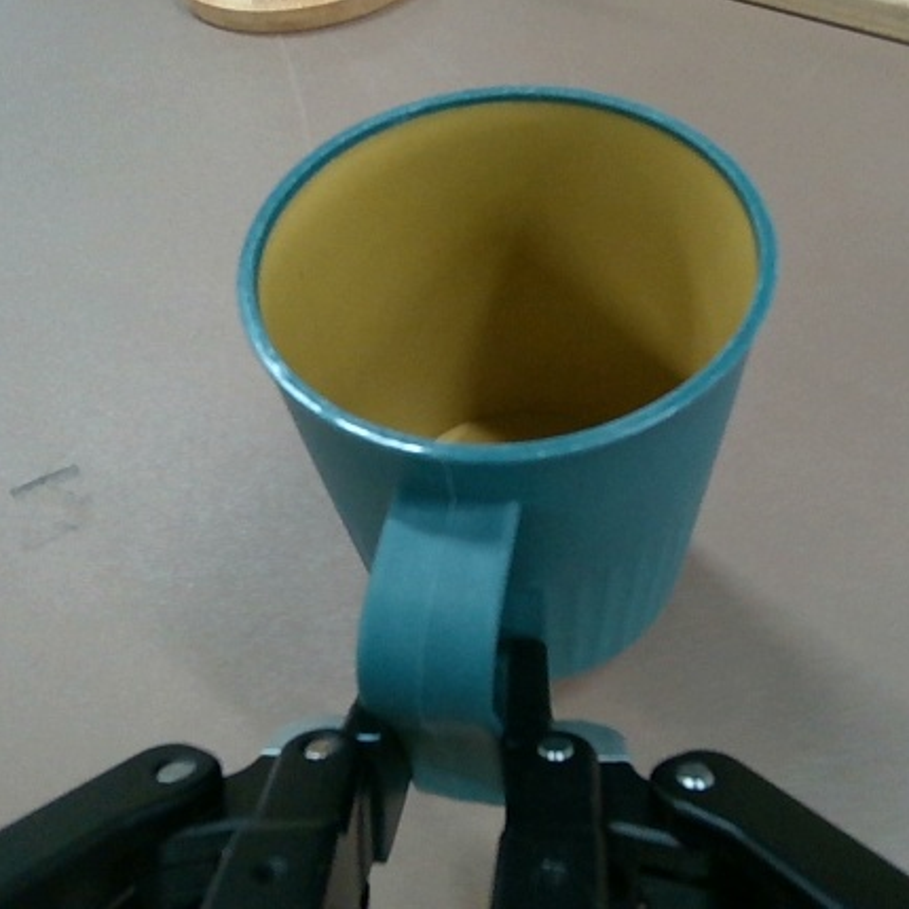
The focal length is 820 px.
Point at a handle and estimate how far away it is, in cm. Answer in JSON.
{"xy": [447, 550], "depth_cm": 11.1}
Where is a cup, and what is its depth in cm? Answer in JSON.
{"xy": [508, 286], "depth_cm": 17.7}
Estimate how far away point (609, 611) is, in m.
0.15
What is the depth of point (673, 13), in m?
0.39
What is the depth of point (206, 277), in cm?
29.8
